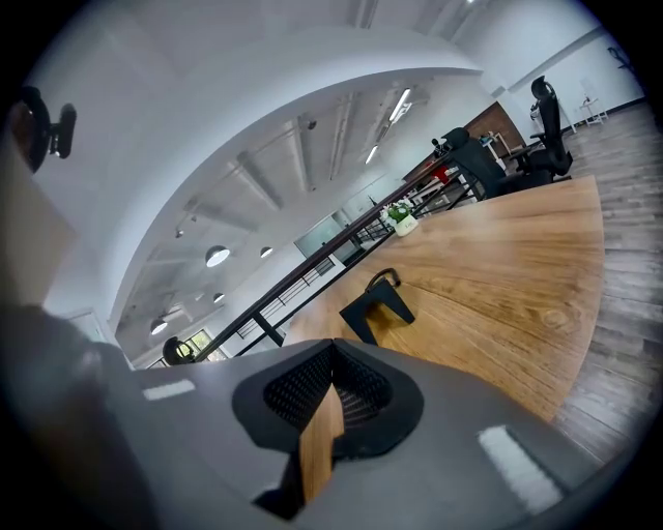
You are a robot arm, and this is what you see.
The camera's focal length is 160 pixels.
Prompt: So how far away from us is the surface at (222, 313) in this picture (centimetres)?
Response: The depth of the surface at (222, 313) is 555.4 cm.

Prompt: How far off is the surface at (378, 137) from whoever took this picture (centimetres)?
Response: Measured from the camera, the surface at (378, 137) is 455.4 cm away.

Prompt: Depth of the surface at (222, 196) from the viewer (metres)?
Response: The depth of the surface at (222, 196) is 3.130 m.

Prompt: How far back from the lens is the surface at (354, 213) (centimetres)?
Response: The depth of the surface at (354, 213) is 614.4 cm.

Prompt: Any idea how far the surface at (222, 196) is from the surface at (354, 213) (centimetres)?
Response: Measured point to point, the surface at (222, 196) and the surface at (354, 213) are 466.5 cm apart.

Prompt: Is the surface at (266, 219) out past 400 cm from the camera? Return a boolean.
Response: True

